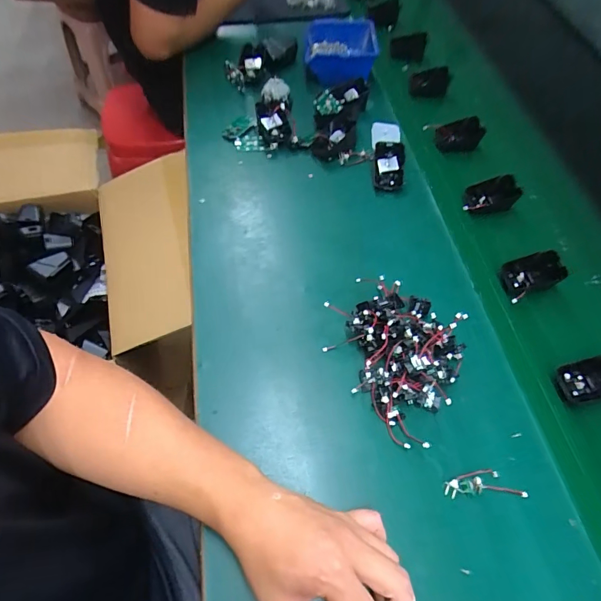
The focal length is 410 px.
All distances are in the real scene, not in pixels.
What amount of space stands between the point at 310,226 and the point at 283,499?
33.5cm

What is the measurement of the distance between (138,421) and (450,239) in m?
0.429

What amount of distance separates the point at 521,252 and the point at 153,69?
0.720m

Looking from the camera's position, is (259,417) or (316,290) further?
(316,290)

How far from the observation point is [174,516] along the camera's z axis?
19.53 inches

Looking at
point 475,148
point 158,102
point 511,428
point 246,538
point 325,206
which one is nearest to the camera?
point 246,538

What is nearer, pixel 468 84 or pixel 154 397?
pixel 154 397

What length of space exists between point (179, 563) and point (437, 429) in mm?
331

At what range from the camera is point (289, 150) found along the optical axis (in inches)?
24.41

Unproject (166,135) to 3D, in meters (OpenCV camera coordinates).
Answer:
(-0.336, -0.413, 1.019)

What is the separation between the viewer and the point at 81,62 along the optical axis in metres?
1.244

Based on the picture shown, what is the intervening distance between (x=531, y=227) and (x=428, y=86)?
31.6cm

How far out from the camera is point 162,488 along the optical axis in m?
0.335

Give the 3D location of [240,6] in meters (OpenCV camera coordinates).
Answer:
(-0.115, -0.564, 0.781)

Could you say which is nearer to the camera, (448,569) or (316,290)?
(448,569)

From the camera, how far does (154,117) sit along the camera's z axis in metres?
1.013

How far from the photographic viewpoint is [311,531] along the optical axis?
314mm

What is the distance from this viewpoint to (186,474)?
333mm

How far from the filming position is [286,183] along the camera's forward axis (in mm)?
579

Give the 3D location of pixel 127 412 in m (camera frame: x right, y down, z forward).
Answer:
(-0.146, 0.095, 0.345)

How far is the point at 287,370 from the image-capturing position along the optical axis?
1.466 feet

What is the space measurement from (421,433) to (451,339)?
0.362 ft

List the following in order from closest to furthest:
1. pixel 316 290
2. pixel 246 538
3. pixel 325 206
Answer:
pixel 246 538 → pixel 316 290 → pixel 325 206
